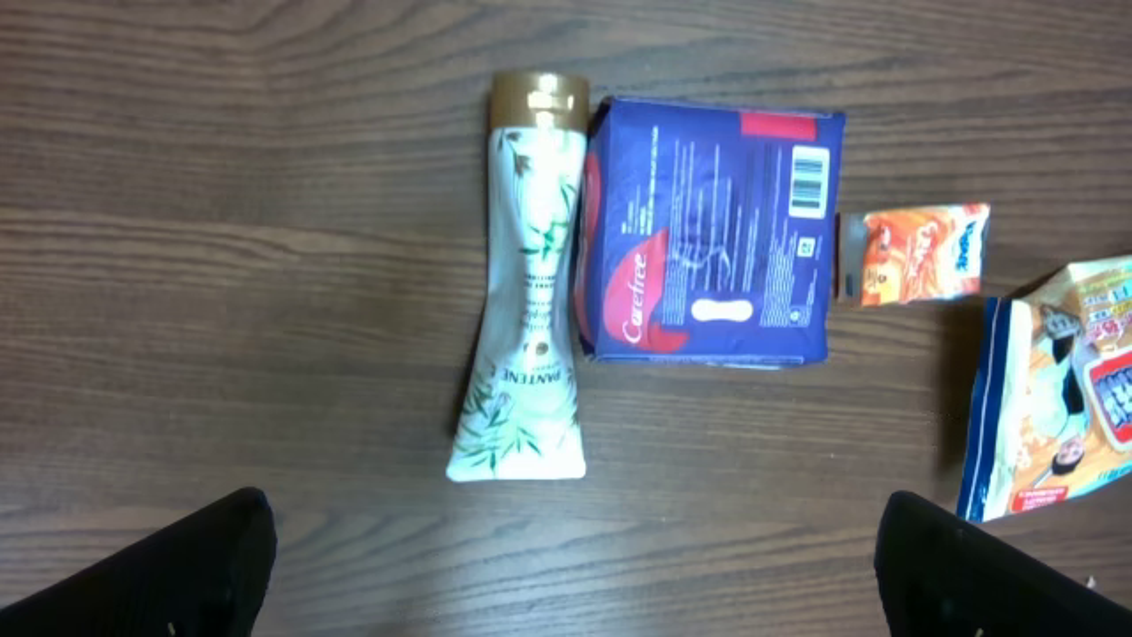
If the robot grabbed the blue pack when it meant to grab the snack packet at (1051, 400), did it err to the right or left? Left.
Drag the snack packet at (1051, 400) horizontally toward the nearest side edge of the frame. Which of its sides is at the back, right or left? Left.
